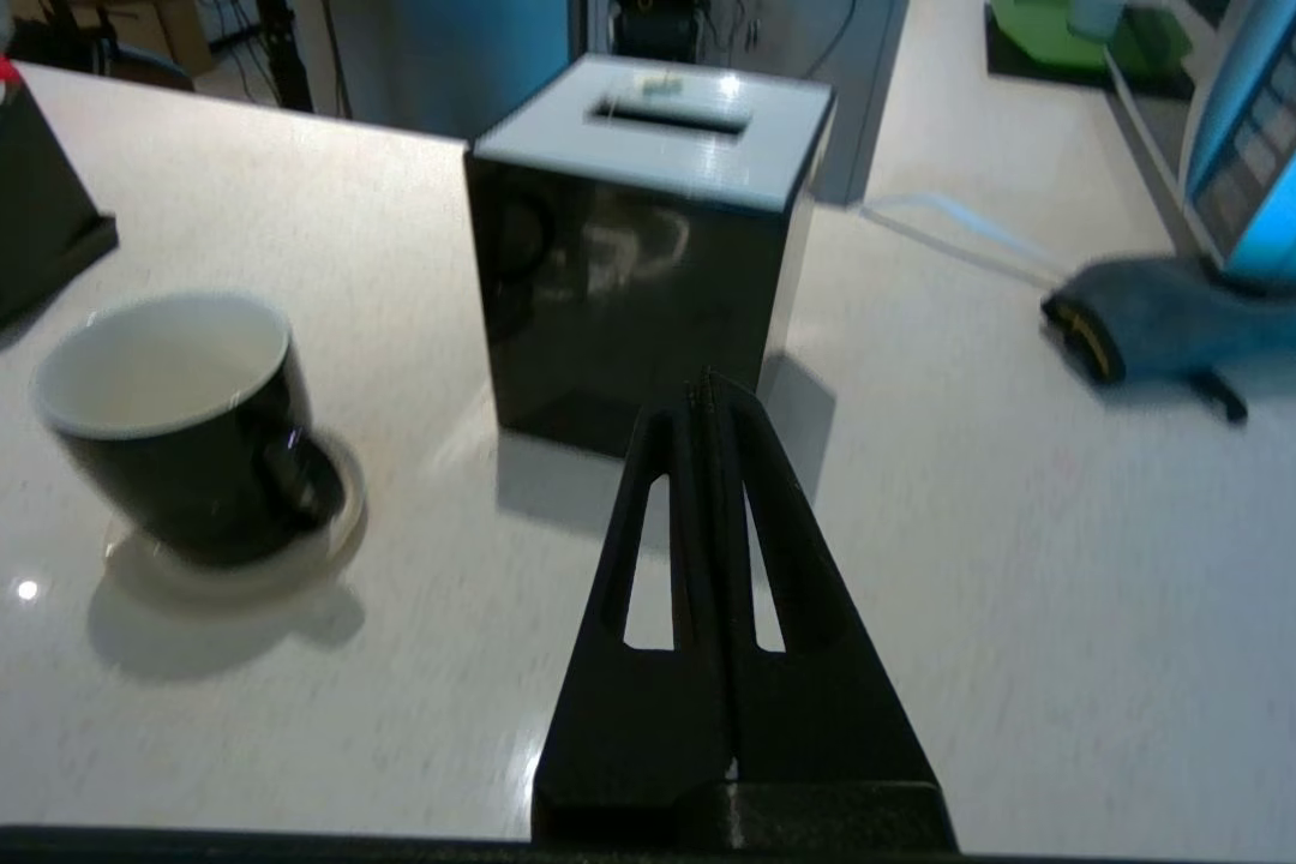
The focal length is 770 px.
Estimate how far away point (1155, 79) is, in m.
0.735
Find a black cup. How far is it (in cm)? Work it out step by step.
Pixel: (167, 391)
Opposite edges: (141, 304), (229, 566)
Size in pixels = √((229 - 141)² + (566 - 304)²) = 276 px
Physical size ≈ 11.2 cm
Depth = focal length · physical size / size in pixels = 770 · 11.2 / 276 = 31.2 cm
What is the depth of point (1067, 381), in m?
0.432
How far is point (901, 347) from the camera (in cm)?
45.6
